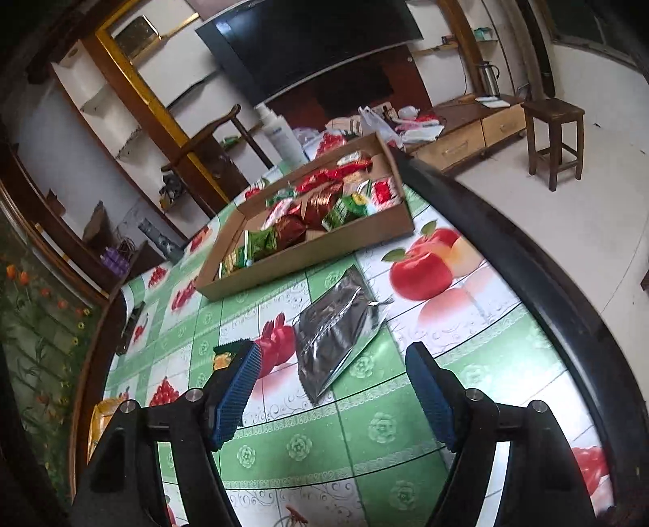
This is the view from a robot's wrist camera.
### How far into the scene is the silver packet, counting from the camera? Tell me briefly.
It's roughly 19.0 cm from the lens.

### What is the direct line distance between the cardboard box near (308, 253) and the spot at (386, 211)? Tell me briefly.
Around 9.1 cm.

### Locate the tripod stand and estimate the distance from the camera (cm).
I don't see any tripod stand in this image.

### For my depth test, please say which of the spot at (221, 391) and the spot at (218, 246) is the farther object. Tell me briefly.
My answer is the spot at (218, 246).

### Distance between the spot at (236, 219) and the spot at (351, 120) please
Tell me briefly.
Estimated: 118.8 cm.

